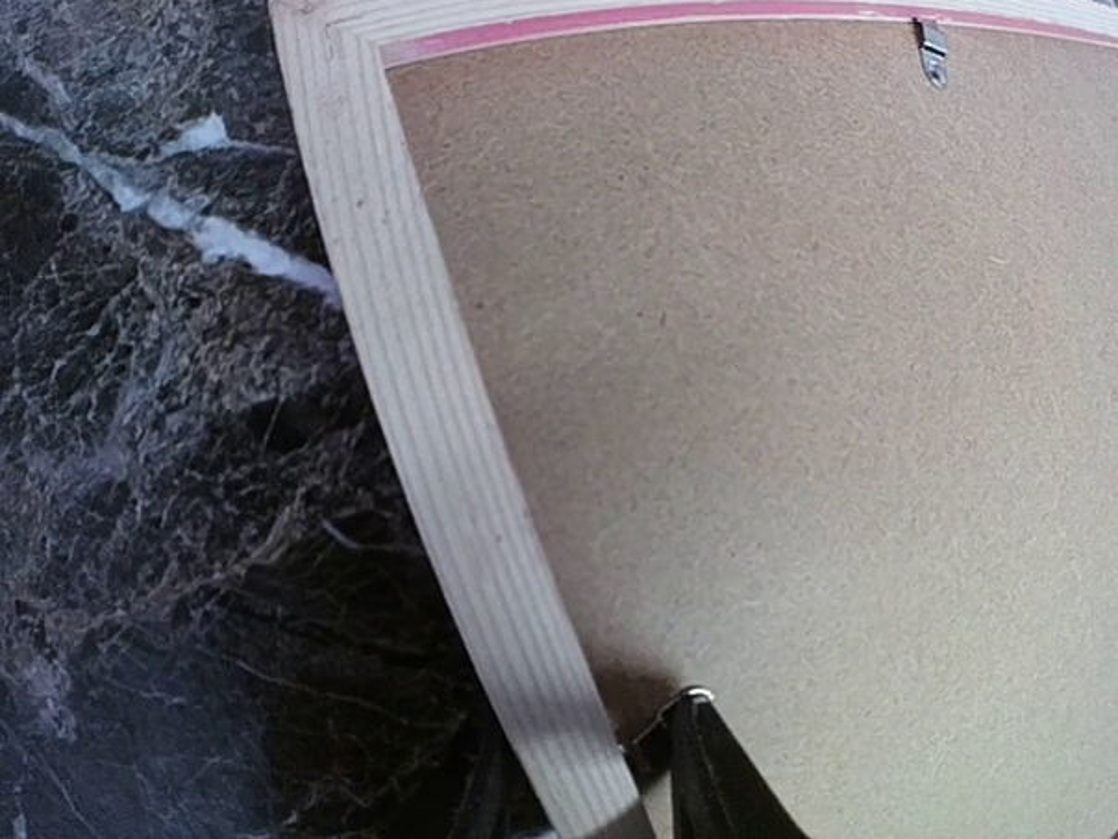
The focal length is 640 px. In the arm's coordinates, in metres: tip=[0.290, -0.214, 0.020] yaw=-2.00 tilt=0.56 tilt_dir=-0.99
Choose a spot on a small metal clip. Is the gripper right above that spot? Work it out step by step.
Small metal clip: pixel (931, 37)
Where the gripper would land: (591, 733)
Gap right in the image ≈ 0.089 m
Gap up in the image ≈ 0.141 m
Image right, in the arm's axes = (cos(yaw), sin(yaw)) = (cos(-2.00), sin(-2.00)) = (-0.416, -0.909)
Image up, in the arm's axes = (-sin(yaw), cos(yaw)) = (0.909, -0.416)
Move = gap right * image right + gap up * image up = 0.089 * (-0.416, -0.909) + 0.141 * (0.909, -0.416) = (0.091, -0.140) m
New position = tip + move = (0.290, -0.214) + (0.091, -0.140) = (0.381, -0.354) m
Length of the move = sqrt(0.091^2 + (-0.140)^2) = 0.167 m
Lined up (within 0.02 m)? 0.167 >= 0.02, so no
